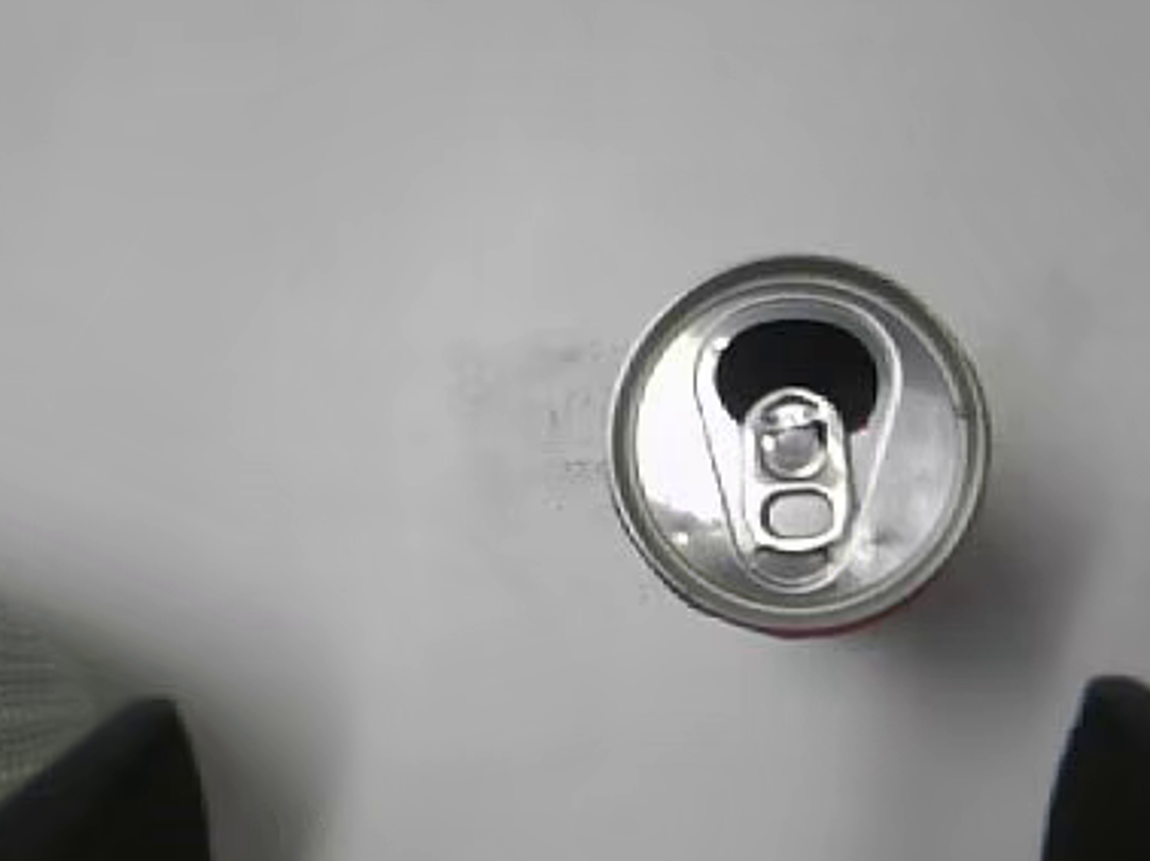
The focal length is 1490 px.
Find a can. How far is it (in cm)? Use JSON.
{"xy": [798, 406], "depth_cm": 21.6}
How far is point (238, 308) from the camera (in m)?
0.37
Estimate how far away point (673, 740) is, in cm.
35.0
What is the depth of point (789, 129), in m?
0.36
